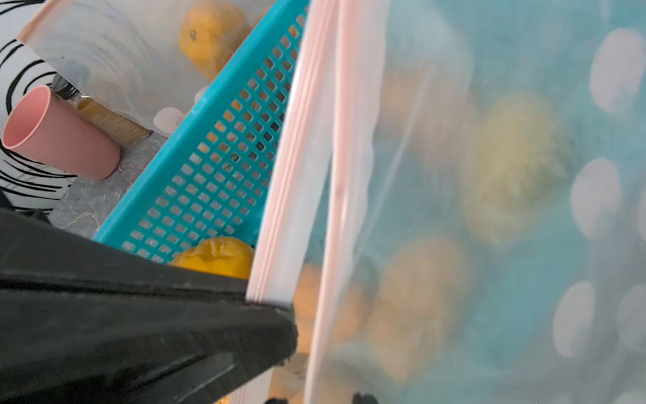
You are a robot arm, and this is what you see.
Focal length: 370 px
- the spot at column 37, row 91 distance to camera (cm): 42.3
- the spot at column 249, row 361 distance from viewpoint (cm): 9.1
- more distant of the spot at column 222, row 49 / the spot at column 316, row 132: spot at column 222, row 49
